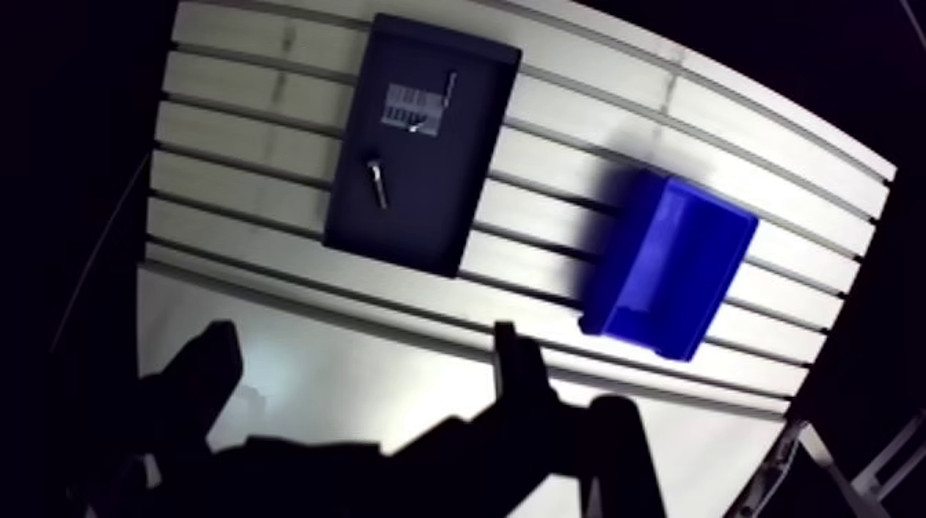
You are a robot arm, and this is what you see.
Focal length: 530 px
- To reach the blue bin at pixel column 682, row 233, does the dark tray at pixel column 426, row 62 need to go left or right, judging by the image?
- right
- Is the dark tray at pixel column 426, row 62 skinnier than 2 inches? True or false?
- false
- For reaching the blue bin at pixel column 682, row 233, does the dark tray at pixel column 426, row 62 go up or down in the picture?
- down
